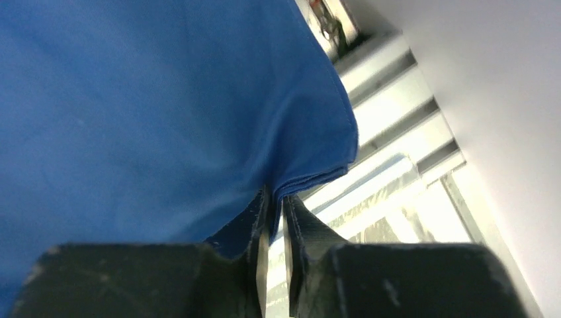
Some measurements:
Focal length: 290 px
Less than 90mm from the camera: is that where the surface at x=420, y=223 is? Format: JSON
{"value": false}
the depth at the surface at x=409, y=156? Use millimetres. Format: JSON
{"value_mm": 171}
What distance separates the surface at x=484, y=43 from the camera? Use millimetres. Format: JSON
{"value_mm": 102}
